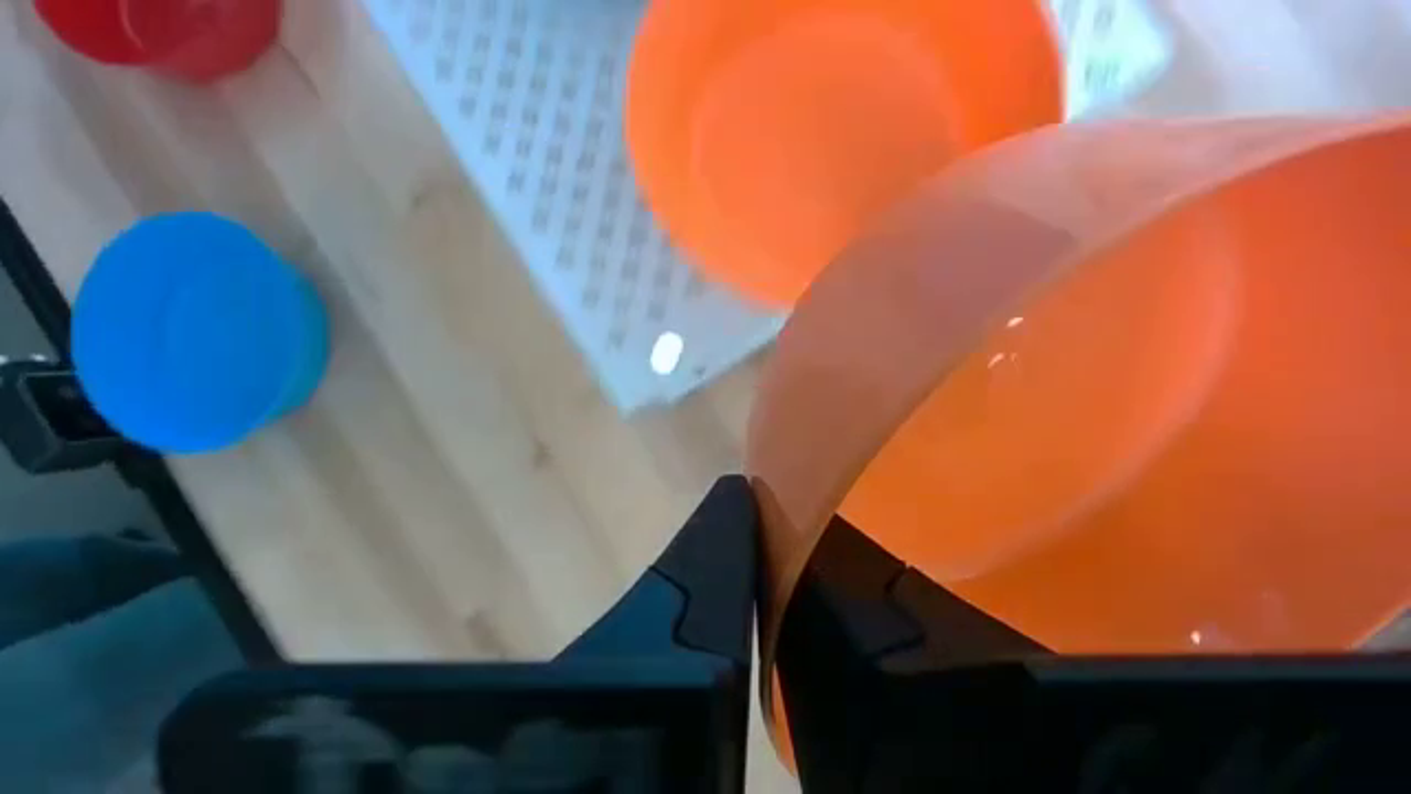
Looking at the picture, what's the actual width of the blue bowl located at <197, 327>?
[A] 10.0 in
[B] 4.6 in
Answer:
[B]
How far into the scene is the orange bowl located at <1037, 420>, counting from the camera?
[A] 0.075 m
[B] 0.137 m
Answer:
[B]
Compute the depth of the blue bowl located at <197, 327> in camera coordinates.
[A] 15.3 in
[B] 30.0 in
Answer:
[A]
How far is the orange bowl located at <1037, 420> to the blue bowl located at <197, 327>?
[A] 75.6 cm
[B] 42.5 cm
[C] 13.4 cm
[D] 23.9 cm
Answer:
[B]
